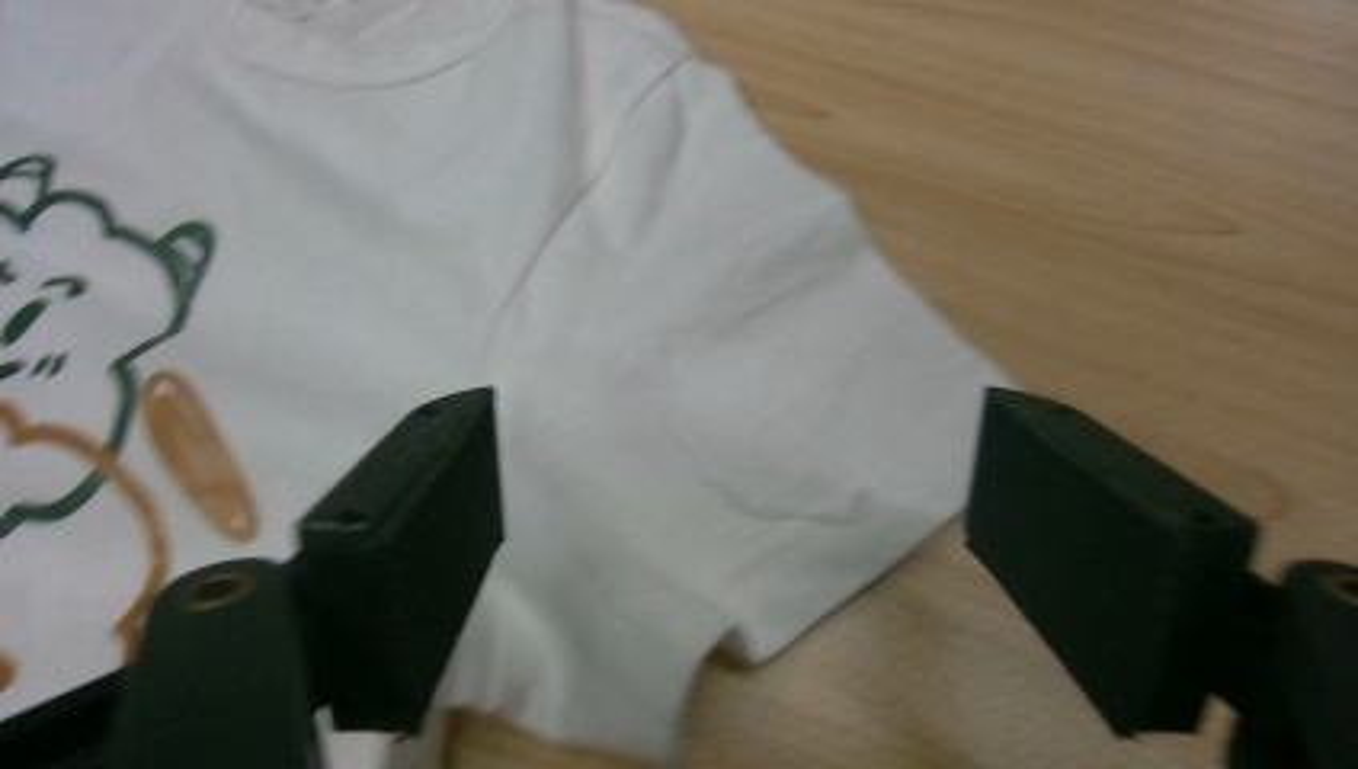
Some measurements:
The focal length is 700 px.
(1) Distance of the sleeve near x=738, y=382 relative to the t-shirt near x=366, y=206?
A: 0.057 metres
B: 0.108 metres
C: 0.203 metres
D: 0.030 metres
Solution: B: 0.108 metres
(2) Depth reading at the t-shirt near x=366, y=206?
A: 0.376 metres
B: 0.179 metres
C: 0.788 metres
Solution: B: 0.179 metres
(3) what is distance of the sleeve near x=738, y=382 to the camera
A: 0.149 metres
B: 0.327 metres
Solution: A: 0.149 metres
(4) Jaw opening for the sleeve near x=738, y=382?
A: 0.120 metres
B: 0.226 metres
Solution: A: 0.120 metres
